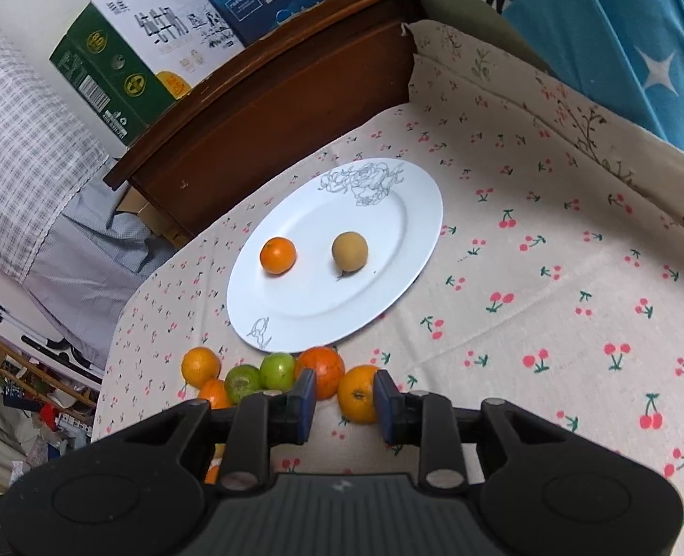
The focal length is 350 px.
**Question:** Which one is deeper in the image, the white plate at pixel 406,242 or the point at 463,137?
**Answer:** Farther: the point at 463,137

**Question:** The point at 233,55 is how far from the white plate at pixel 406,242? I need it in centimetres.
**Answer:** ~52 centimeters

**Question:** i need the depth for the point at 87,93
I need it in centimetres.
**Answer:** Around 33 centimeters.

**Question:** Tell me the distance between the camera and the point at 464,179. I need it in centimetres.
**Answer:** Close to 27 centimeters.

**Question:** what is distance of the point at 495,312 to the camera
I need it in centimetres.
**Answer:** Around 18 centimeters.

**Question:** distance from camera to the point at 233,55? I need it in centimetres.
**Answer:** The camera is 51 centimeters from the point at 233,55.

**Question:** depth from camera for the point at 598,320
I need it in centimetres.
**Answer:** 14 centimeters or so.

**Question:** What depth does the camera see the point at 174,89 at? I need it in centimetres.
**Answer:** Close to 35 centimeters.

